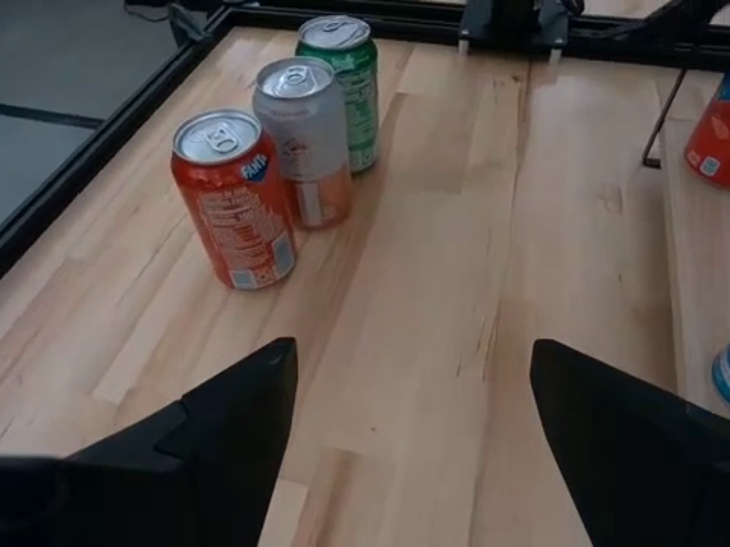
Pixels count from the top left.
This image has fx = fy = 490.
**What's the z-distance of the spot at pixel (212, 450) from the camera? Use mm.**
63 millimeters

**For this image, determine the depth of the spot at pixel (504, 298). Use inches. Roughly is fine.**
14 inches

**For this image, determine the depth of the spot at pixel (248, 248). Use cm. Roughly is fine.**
33 centimeters

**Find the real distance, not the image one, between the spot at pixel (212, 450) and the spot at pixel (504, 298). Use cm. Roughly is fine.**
33 centimeters

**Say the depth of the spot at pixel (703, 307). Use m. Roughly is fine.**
0.30 meters

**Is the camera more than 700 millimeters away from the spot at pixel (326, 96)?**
Nope

